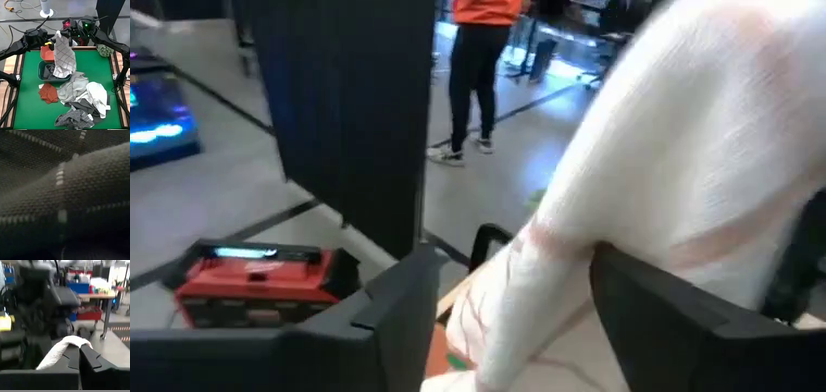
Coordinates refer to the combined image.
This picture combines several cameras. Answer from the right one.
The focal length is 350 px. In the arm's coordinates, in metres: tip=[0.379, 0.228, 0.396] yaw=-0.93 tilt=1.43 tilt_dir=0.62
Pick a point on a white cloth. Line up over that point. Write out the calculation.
White cloth: pixel (696, 142)
Going straight down, the gripper lands at: (514, 261)
Gap right in the picture ≈ 0.037 m
Gap up in the picture ≈ -0.002 m
Picture right, in the arm's axes = (cos(yaw), sin(yaw)) = (cos(-0.93), sin(-0.93)) = (0.598, -0.802)
Picture up, in the arm's axes = (-sin(yaw), cos(yaw)) = (0.802, 0.598)
Move = gap right × picture right + gap up × picture up = 0.037 × (0.598, -0.802) + (-0.002) × (0.802, 0.598) = (0.021, -0.031) m
New position = tip + move = (0.379, 0.228) + (0.021, -0.031) = (0.400, 0.197) m
Distance to move = √(0.021² + (-0.031)²) = 0.037 m
Lined up to begin with (within 0.02 m)? 0.037 ≥ 0.02, so no
